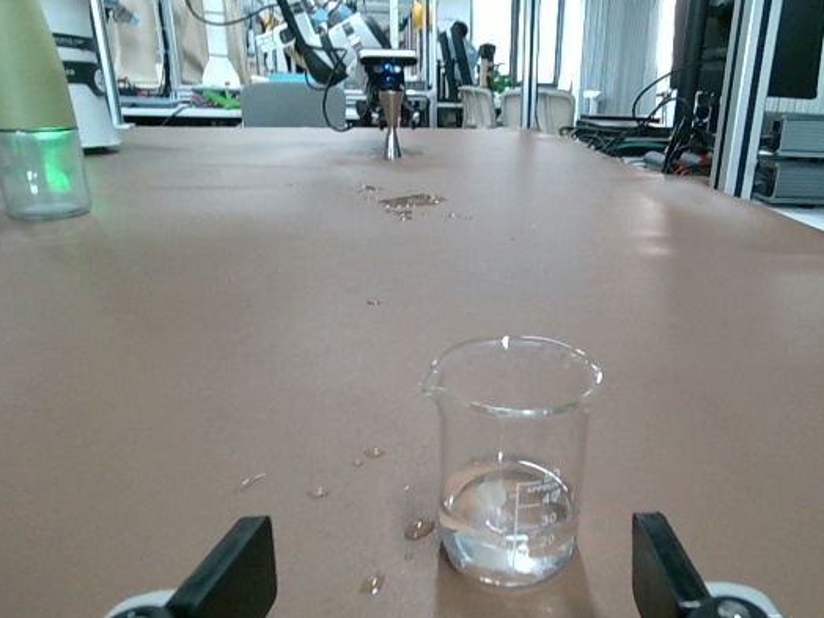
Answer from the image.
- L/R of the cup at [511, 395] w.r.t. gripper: right
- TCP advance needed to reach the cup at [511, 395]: 34 millimetres
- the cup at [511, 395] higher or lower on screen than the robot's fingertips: higher
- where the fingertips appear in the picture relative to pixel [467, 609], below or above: above
